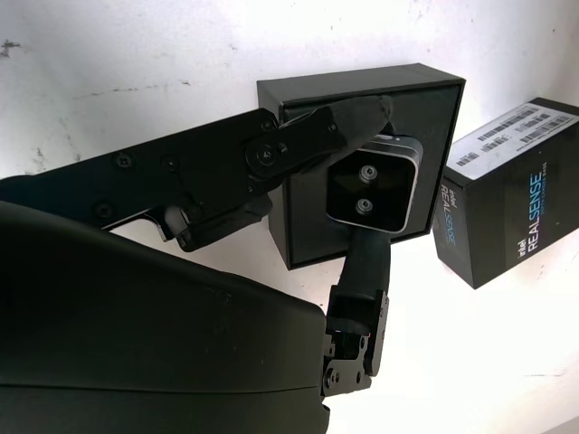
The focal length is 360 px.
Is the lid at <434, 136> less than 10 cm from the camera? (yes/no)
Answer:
No.
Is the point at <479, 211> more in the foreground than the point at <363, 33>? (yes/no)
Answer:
No.
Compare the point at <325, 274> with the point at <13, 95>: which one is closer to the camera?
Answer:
Going with the point at <13, 95>.
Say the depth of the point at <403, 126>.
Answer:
Estimated at 16.1 cm.
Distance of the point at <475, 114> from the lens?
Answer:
I'd estimate 21.9 cm.
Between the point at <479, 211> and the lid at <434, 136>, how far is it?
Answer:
That's roughly 6.5 cm.
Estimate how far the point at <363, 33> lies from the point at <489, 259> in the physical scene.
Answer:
It's about 16.2 cm.
